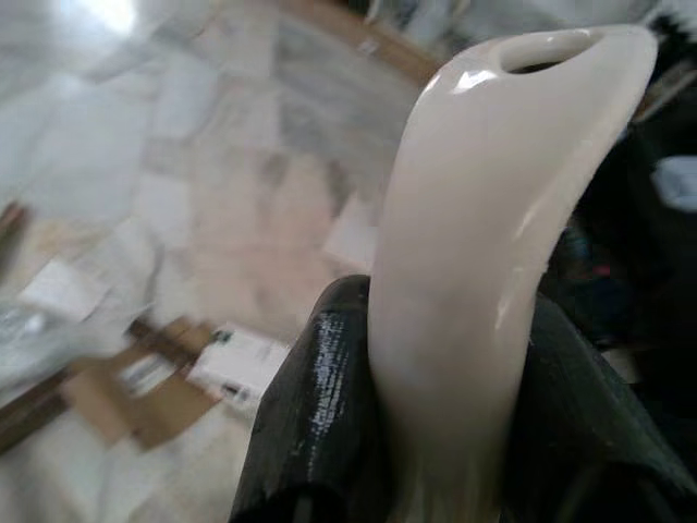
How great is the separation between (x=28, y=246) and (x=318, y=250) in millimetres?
564

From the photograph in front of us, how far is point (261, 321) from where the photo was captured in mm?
875

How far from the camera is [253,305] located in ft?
2.91

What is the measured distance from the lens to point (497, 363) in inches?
2.19

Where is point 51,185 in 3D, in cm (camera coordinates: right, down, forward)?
(-57.2, -13.7, 85.0)

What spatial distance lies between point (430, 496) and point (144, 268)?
2.849 feet

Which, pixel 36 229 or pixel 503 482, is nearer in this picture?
pixel 503 482

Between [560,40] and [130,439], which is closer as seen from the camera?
[560,40]

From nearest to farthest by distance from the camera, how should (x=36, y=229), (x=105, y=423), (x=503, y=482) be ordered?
1. (x=503, y=482)
2. (x=105, y=423)
3. (x=36, y=229)

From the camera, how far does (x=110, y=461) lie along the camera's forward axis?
64.2 centimetres

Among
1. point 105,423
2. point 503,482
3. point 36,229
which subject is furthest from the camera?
point 36,229

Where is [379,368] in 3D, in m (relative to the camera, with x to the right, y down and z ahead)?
(0.004, 0.015, 0.061)

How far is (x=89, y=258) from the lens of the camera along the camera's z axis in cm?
80.5

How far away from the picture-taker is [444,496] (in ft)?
0.20

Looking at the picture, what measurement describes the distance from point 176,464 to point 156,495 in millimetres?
48

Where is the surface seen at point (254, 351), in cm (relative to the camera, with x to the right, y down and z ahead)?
(-16.6, 16.5, 77.6)

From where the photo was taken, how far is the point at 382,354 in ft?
0.20

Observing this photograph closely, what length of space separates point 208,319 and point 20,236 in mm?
354

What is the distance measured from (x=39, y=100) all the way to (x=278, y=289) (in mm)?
644

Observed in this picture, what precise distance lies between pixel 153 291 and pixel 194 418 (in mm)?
247

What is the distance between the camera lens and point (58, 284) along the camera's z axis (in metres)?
0.75

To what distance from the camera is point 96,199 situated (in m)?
0.87

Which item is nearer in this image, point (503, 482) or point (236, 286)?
point (503, 482)
